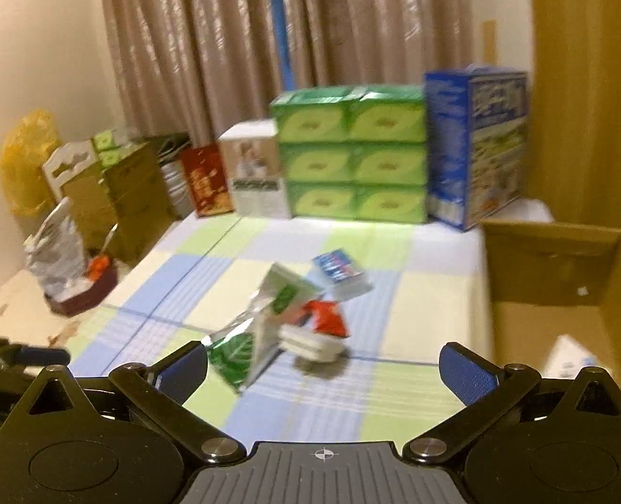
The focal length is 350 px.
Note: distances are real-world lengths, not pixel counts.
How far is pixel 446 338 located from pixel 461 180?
10.84 inches

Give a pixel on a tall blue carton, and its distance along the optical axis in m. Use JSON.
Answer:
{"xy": [477, 144], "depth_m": 0.508}

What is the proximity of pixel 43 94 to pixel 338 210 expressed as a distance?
167.3cm

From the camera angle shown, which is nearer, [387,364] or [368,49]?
[387,364]

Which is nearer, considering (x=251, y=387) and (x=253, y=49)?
(x=251, y=387)

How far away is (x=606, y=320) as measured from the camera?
351 millimetres

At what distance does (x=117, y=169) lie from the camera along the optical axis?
1141 mm

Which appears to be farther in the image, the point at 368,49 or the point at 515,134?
the point at 368,49

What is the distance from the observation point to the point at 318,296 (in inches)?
19.44

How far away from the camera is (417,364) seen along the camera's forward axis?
0.38 m

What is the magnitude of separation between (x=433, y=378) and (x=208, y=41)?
5.333 feet

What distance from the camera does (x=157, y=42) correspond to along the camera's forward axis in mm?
1462

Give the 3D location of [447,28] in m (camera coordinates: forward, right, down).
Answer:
(1.152, 0.542, -0.908)

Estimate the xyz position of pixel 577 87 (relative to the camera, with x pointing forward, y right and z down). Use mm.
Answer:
(493, 513, -327)

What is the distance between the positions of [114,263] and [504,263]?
3.997 feet

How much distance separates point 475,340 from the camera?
13.07 inches

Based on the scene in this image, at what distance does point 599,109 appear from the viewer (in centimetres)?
49.6

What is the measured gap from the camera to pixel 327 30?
1282 millimetres
